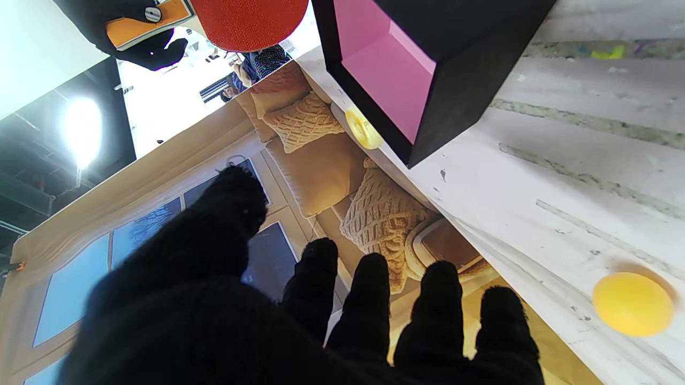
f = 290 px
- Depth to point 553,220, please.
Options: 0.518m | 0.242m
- 0.242m
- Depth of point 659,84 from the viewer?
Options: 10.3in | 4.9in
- 4.9in
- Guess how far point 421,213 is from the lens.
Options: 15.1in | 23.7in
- 23.7in
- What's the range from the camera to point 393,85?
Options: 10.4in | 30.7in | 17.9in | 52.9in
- 10.4in
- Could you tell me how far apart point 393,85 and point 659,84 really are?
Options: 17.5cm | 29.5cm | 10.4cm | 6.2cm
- 17.5cm
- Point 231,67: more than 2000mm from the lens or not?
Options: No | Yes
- Yes
